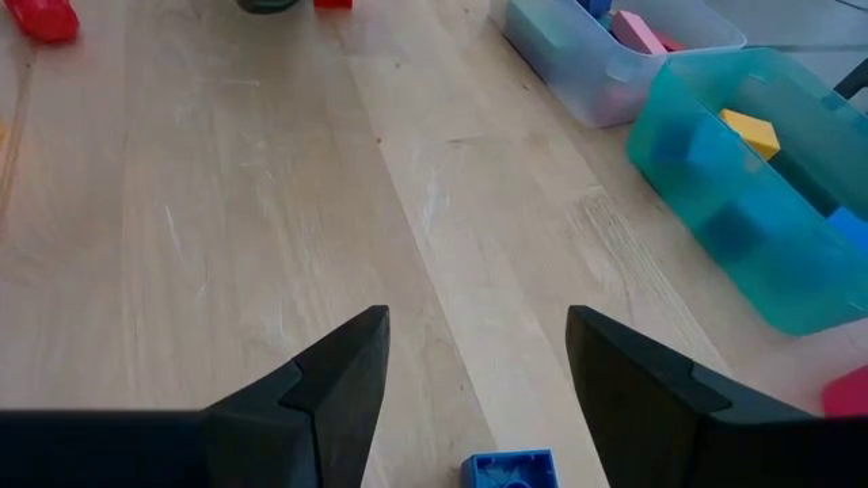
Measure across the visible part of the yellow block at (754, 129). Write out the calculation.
Real size ≈ 3.8 cm
Endpoints: (738, 113), (776, 151)
Apparent size = √((776 − 738)² + (151 − 113)²) = 54 px
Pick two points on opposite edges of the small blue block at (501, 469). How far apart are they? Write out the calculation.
Real size ≈ 3.4 cm
Endpoints: (463, 469), (554, 469)
Apparent size = 554 − 463 = 91 px
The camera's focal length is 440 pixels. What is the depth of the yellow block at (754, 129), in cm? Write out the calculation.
Distance from the camera = focal length × real size ÷ apparent size = 440 × 3.8 ÷ 54 = 31.0 cm
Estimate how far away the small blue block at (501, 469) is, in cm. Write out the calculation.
Distance from the camera = focal length × real size ÷ apparent size = 440 × 3.4 ÷ 91 = 16.4 cm
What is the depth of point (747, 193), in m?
0.25
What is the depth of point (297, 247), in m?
0.23
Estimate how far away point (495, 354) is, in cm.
21.3
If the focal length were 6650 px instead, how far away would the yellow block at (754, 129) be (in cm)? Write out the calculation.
Distance from the camera = focal length × real size ÷ apparent size = 6650 × 3.8 ÷ 54 = 468.0 cm
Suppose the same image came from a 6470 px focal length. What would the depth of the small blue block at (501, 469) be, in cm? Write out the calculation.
Distance from the camera = focal length × real size ÷ apparent size = 6470 × 3.4 ÷ 91 = 241.7 cm
